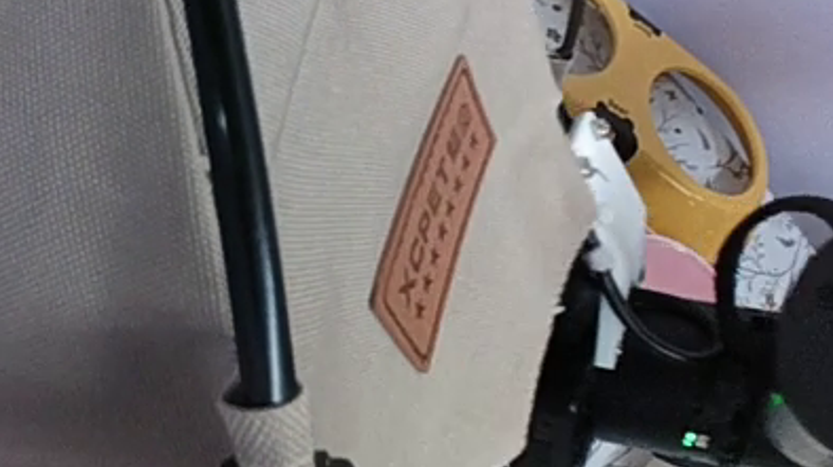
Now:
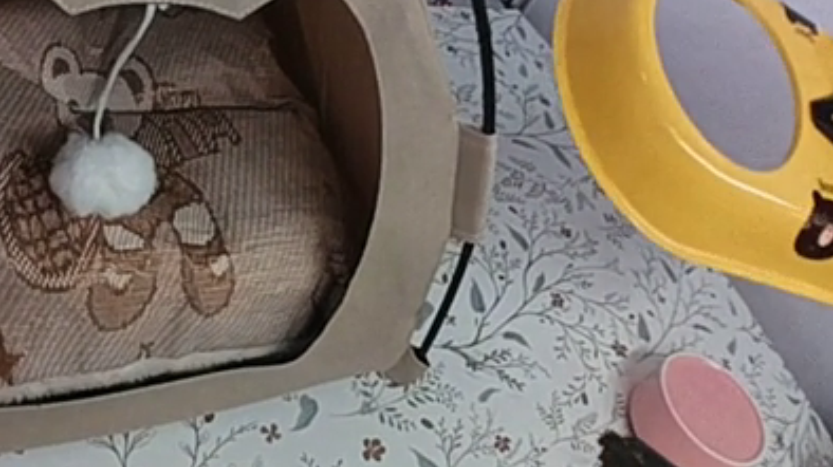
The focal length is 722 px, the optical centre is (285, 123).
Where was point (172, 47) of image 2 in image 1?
out of view
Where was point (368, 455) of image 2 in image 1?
hidden
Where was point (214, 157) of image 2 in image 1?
out of view
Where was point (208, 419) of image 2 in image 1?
hidden
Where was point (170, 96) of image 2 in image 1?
out of view
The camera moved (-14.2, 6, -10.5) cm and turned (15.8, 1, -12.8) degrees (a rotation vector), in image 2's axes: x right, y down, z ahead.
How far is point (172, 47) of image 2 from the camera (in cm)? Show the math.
In image 1: out of view, so can't triangulate
Depth ≈ 43.7 cm
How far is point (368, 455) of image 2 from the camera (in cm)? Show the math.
In image 1: hidden, so can't triangulate
Depth ≈ 41.2 cm
